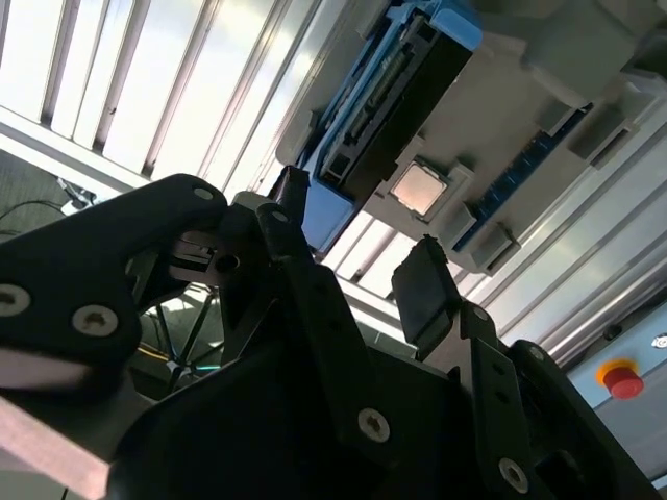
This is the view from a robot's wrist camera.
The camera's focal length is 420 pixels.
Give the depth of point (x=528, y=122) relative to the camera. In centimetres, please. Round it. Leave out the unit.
29

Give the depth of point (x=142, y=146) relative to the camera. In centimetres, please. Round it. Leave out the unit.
32

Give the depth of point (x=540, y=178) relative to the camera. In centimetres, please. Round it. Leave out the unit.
32

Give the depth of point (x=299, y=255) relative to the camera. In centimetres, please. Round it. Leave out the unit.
10

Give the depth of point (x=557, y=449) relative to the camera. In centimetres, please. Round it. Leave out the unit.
10

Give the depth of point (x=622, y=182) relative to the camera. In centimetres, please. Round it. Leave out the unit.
33

